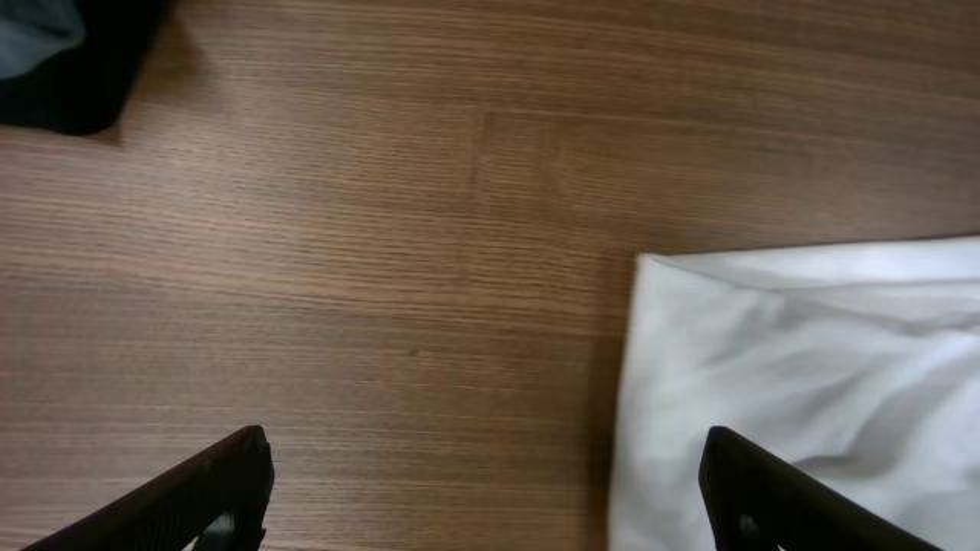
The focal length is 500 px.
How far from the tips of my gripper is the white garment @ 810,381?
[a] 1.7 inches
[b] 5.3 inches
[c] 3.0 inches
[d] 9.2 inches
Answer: [d] 9.2 inches
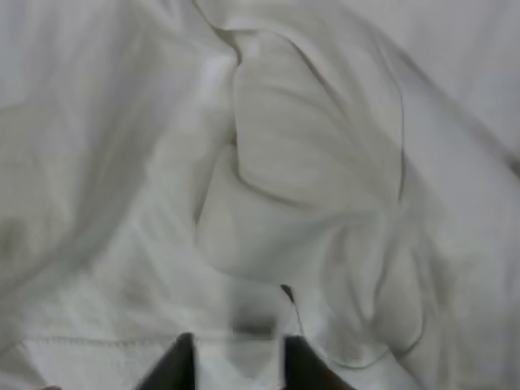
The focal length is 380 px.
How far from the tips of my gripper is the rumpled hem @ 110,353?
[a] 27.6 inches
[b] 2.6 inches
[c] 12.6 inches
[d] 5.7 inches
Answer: [b] 2.6 inches
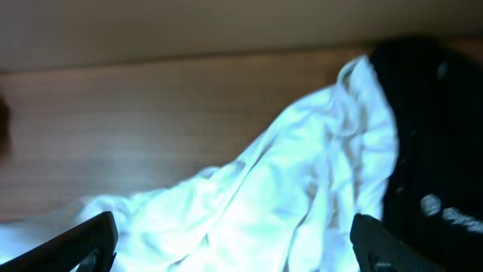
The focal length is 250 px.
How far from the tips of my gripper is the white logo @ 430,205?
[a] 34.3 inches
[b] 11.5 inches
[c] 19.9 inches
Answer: [b] 11.5 inches
